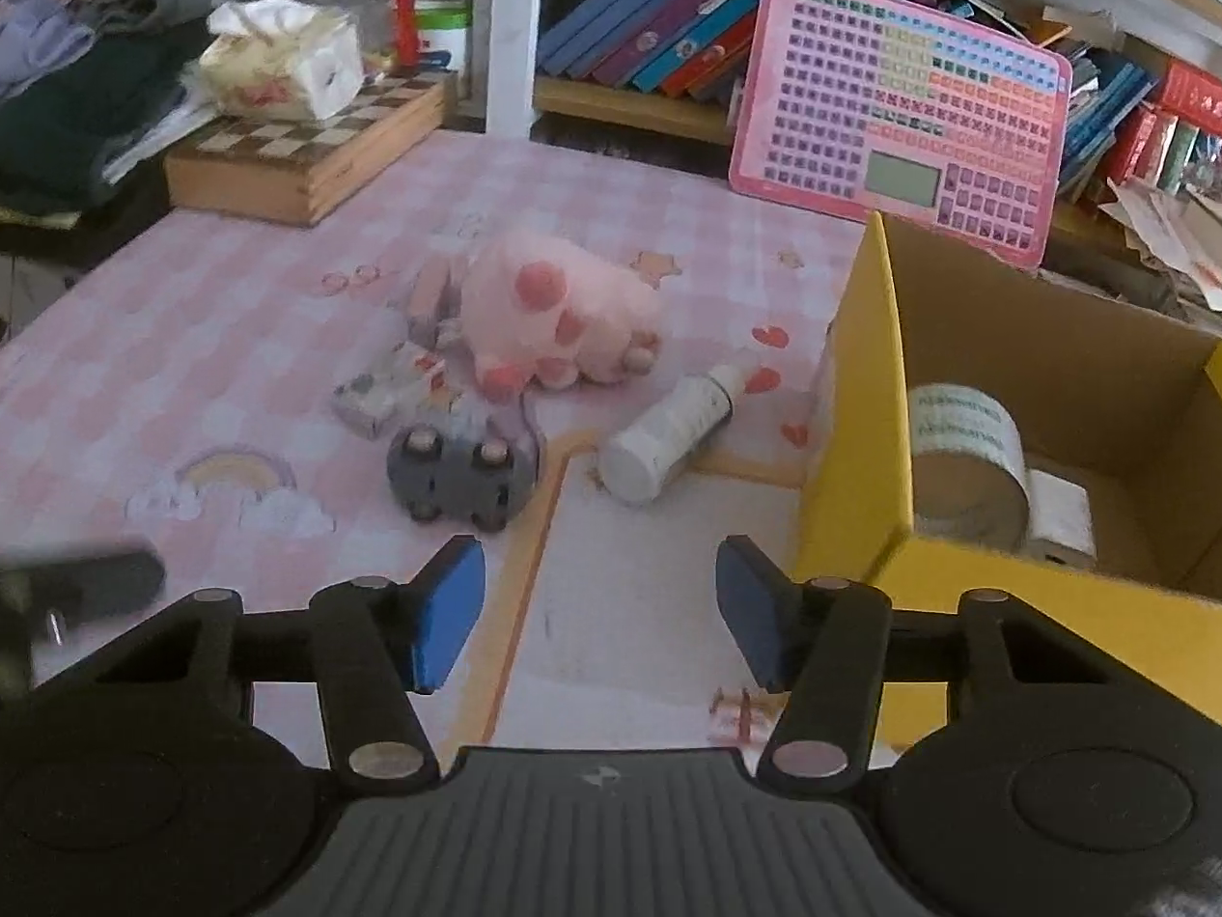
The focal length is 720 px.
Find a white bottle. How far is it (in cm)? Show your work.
Pixel: (639, 461)
Opposite edges: (652, 407), (696, 448)
Span in the image = √((696 − 652)² + (448 − 407)²) = 60 px
Physical span ≈ 2.8 cm
Depth = focal length × physical span ÷ span in the image = 720 × 2.8 ÷ 60 = 33.6 cm
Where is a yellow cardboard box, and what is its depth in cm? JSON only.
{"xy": [1180, 484], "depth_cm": 31.3}
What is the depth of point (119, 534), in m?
0.27
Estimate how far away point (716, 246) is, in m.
0.54
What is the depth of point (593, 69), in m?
0.69
